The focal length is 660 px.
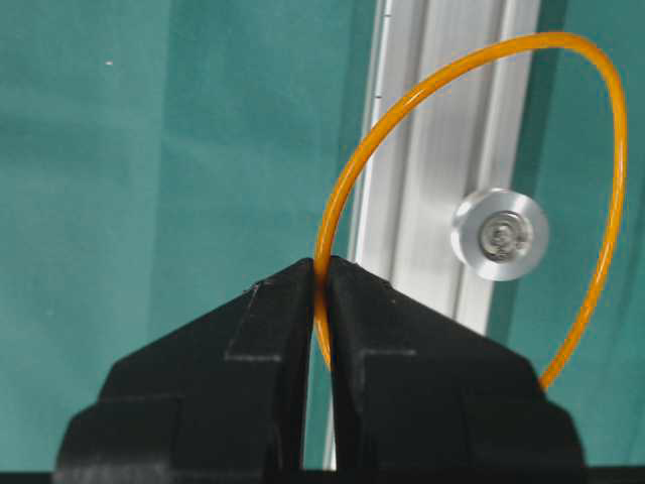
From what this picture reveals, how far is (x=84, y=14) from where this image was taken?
0.27m

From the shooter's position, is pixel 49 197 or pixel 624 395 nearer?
pixel 49 197

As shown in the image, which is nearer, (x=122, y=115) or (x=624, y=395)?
(x=122, y=115)

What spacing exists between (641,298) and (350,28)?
18.7 cm

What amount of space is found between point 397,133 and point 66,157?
142 millimetres

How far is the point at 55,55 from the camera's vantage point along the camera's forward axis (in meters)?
0.27

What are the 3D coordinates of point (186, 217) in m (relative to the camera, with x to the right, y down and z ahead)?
(-0.059, -0.016, 0.292)

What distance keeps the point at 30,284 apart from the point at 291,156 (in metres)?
0.13

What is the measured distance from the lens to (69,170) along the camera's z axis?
28.4cm

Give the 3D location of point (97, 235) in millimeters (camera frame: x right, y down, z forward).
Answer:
(-98, -8, 291)

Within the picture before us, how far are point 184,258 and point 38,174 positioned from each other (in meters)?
0.07

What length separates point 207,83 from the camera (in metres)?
0.28

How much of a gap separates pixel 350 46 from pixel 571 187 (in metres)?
0.12

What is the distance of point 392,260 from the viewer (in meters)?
0.28

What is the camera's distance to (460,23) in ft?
0.84

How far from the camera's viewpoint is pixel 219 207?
293 millimetres

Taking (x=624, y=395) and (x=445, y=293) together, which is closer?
(x=445, y=293)

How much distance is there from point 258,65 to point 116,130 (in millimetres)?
67

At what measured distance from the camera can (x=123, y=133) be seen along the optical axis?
0.28m

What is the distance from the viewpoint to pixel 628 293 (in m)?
0.31

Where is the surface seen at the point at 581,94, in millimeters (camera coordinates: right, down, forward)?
(116, -70, 290)
